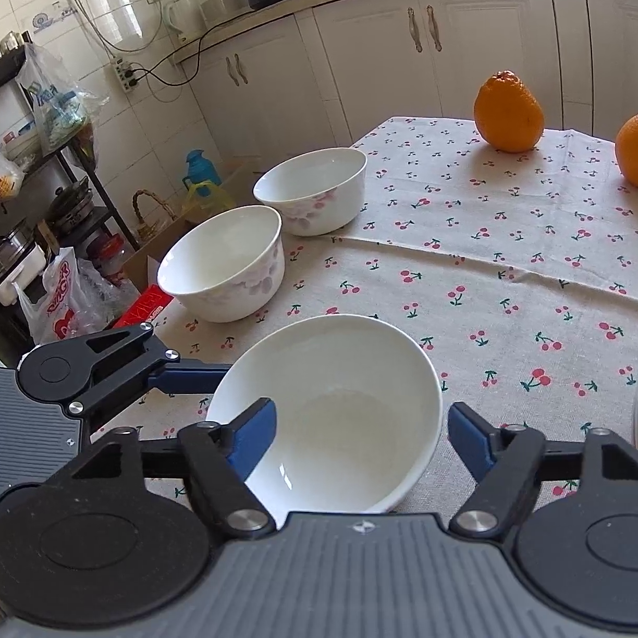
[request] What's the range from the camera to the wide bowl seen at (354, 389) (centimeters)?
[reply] 18 cm.
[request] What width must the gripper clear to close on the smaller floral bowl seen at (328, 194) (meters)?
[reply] 0.08 m.
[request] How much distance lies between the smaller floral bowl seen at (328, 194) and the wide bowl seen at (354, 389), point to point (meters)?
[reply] 0.19 m.
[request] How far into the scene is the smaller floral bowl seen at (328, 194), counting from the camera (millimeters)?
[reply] 304 mm.
